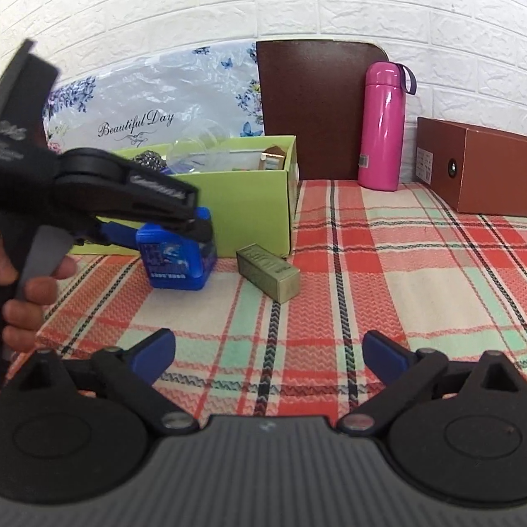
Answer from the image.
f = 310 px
The real width of the small gold bar located at (269, 272) is roughly three centimetres.
From the viewpoint of this photo, the brown box located at (515, 171) is twenty-nine centimetres away.
distance from the blue box located at (180, 258) to the green box located at (250, 204) is roughly eight centimetres
Of the pair the green box located at (250, 204) and the pink bottle located at (383, 125), the one farther out is the pink bottle.
